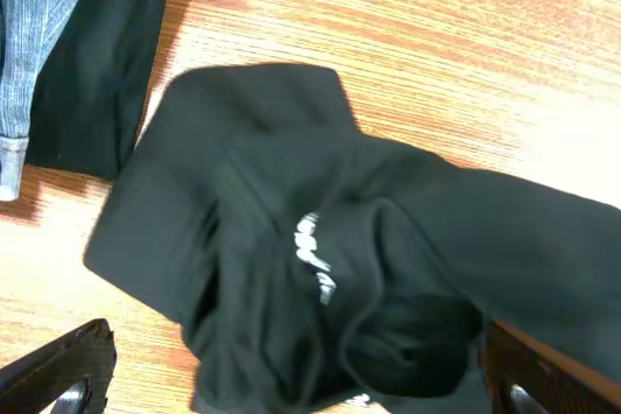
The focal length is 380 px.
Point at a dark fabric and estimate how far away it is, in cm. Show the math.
Position in the image: (93, 77)
Edges: (43, 67), (145, 89)
Size in the image = sqrt((145 - 43)^2 + (89 - 67)^2) = 104 px
Actual size: about 5.1 cm
Distance = focal length * actual size / size in the image = 380 * 5.1 / 104 = 18.6 cm
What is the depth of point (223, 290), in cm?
22.6
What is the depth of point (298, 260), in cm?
22.5
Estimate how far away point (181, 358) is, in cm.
24.6
